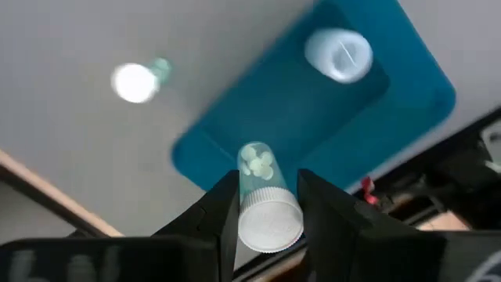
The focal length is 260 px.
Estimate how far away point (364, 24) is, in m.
0.20
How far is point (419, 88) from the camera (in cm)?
20.7
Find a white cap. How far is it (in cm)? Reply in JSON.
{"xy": [270, 220], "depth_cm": 9.0}
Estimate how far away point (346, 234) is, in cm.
6.7
